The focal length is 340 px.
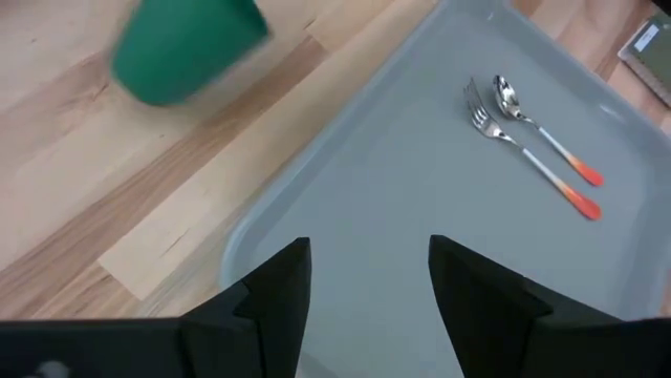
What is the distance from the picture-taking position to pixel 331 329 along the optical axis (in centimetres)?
26.9

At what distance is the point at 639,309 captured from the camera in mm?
329

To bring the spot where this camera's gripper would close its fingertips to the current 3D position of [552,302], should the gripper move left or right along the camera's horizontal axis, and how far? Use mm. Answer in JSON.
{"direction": "right", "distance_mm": 30}

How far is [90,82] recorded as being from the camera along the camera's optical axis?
0.277 metres

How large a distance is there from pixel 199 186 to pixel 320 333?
0.152 m

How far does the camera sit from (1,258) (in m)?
0.230

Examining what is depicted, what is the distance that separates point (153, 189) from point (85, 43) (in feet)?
0.465

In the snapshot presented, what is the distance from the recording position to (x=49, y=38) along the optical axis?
0.277 metres

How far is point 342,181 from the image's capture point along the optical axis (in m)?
0.307

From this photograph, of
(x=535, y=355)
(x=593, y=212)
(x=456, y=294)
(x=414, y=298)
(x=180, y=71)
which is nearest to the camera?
(x=535, y=355)

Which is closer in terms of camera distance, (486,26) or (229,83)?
(229,83)

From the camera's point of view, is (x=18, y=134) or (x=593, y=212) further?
(x=593, y=212)

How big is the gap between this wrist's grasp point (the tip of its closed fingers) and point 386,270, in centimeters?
19.3

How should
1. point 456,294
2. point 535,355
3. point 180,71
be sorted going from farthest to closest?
point 180,71 → point 456,294 → point 535,355

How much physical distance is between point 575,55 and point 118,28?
527mm

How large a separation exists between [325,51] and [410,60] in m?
0.093

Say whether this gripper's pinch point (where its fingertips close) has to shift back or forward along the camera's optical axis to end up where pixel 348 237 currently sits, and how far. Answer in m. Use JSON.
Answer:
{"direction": "forward", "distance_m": 0.184}

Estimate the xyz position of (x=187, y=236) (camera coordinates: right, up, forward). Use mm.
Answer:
(-118, -34, 263)

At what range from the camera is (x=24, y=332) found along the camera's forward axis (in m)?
0.035

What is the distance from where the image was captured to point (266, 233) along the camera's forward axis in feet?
0.904

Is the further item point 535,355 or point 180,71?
point 180,71

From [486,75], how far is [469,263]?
36.7cm

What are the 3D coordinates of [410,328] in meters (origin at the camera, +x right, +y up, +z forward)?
(0.060, -0.114, 0.285)

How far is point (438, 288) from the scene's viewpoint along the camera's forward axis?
0.321 ft

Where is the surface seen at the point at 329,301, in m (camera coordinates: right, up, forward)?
(-0.007, -0.088, 0.275)

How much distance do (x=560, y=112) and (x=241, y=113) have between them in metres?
0.363

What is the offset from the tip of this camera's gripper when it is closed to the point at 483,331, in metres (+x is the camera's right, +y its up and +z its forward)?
(0.022, -0.011, -0.036)
